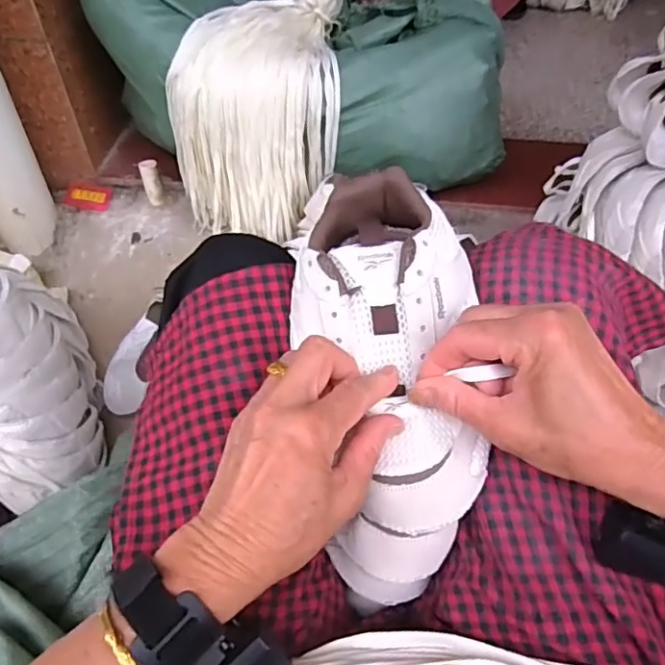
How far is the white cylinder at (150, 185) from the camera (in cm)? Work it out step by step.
Endpoints: (146, 159), (156, 206)
Real size ≈ 8.8 cm
Size in the image = √((156 − 146)² + (206 − 159)²) = 48 px
Focal length ≈ 570 px
Distance = focal length × real size ÷ size in the image = 570 × 8.8 ÷ 48 = 104.5 cm
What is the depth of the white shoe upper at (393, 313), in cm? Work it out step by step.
Endpoints: (376, 170), (407, 602)
Real size ≈ 27.6 cm
Size in the image = √((407 − 376)² + (602 − 170)²) = 433 px
Distance = focal length × real size ÷ size in the image = 570 × 27.6 ÷ 433 = 36.3 cm
